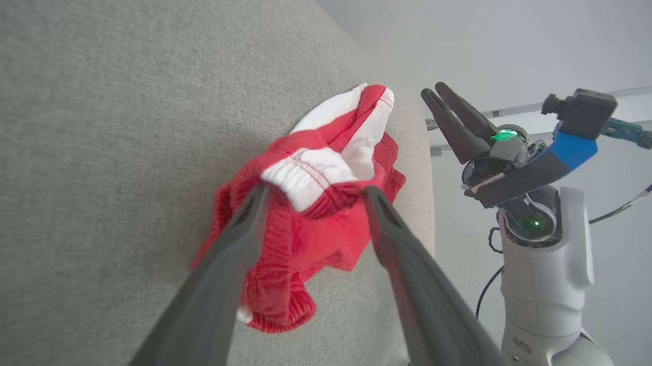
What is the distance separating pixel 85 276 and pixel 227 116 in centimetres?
11.0

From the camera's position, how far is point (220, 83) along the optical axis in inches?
6.28

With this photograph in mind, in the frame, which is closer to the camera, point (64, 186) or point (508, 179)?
point (64, 186)

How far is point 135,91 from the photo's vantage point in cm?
12.2

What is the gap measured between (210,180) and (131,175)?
40 mm

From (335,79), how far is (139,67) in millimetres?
190

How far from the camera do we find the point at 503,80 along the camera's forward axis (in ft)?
2.667

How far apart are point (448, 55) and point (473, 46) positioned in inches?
2.63

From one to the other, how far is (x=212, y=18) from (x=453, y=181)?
4.006 feet

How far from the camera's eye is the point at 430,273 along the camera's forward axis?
6.7 cm

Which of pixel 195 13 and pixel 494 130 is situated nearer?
pixel 195 13

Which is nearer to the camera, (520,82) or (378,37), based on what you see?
(378,37)

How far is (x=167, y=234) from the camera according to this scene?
0.421 ft

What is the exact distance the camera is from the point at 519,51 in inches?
26.56

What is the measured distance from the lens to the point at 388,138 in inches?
13.25

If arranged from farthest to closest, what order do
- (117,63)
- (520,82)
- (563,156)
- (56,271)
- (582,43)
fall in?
(520,82) → (582,43) → (563,156) → (117,63) → (56,271)

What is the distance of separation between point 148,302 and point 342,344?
0.207 meters

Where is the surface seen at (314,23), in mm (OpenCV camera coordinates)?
(-11, -162, 260)

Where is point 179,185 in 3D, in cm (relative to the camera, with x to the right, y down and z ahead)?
(-8.0, 0.5, 13.4)

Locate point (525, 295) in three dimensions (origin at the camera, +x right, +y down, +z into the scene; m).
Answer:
(0.241, 0.143, 0.285)

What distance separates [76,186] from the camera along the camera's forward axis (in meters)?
0.102

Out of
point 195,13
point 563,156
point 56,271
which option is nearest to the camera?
point 56,271

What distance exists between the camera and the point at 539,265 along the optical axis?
0.887 ft
